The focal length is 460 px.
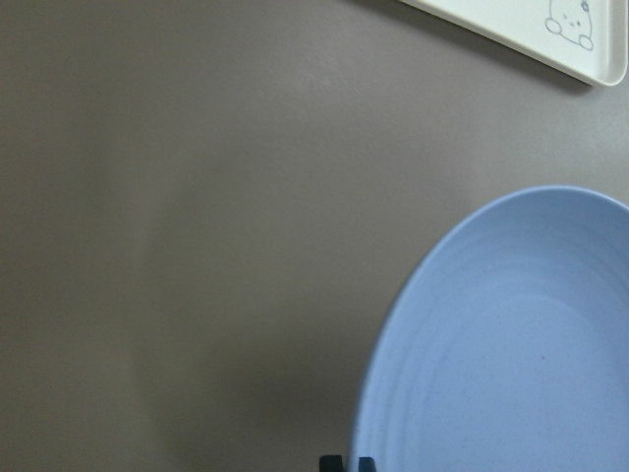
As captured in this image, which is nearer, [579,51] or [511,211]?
[511,211]

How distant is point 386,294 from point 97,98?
0.187m

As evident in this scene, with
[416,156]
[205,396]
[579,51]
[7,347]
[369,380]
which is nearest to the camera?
[369,380]

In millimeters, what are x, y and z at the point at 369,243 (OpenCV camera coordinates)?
(32, 3, 274)

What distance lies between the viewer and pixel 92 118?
214 millimetres

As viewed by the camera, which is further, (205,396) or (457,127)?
(457,127)

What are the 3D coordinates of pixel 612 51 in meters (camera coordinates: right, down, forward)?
(0.264, -0.166, 0.402)

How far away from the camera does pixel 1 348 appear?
191 mm

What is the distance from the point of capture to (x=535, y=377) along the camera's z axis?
20.6 cm

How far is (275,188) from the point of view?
0.824 ft

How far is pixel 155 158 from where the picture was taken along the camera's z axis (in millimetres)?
225

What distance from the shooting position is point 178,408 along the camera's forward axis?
219mm

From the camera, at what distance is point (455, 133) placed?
0.313 metres

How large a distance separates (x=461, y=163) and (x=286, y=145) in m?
0.129

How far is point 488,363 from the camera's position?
0.645 feet

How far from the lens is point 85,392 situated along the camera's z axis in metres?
0.203

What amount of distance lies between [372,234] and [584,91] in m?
0.248

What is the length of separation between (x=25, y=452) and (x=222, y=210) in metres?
0.136

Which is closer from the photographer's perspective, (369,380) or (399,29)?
(369,380)

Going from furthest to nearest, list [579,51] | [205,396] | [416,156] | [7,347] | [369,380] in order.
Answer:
[579,51] → [416,156] → [205,396] → [7,347] → [369,380]

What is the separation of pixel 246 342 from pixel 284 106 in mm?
131

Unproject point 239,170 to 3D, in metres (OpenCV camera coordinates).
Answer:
(-0.040, -0.036, 0.243)

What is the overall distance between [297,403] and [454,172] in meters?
0.180
